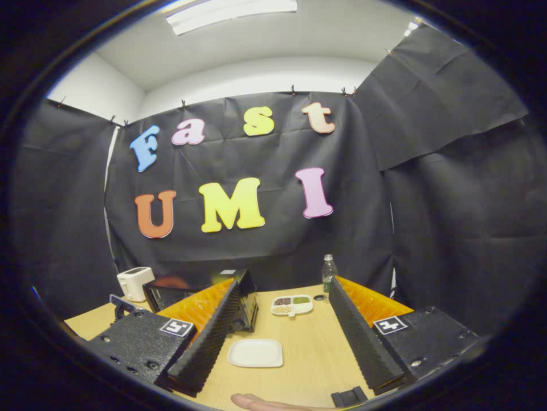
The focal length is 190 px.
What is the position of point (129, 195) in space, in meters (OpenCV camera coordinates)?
(-1.002, -0.084, 0.959)

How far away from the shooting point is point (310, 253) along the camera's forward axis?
917 mm

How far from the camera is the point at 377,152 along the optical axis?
3.091ft

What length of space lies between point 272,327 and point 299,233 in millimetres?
558

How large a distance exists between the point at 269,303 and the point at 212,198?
0.689 m

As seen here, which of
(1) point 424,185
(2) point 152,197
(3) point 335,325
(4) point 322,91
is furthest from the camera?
(4) point 322,91

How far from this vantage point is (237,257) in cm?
92.3

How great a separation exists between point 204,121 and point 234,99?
288 millimetres

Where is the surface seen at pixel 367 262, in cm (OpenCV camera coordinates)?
(52.6, 36.0, 87.6)

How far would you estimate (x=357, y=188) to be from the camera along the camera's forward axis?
95.4cm

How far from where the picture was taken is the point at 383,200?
90.9 cm

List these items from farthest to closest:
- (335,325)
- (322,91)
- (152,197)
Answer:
(322,91) → (152,197) → (335,325)

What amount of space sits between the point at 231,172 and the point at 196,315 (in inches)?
39.15

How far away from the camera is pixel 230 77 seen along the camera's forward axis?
1186 mm

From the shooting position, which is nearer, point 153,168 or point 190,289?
point 190,289

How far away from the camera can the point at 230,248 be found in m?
0.933

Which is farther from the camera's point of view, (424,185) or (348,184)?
(348,184)

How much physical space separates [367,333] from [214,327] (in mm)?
82

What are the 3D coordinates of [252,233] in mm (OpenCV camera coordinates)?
(-110, 165, 948)

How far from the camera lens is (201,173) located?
1003 millimetres

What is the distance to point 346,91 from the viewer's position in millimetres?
1111

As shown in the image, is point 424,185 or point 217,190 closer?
point 424,185

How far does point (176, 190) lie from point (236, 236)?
0.479 m
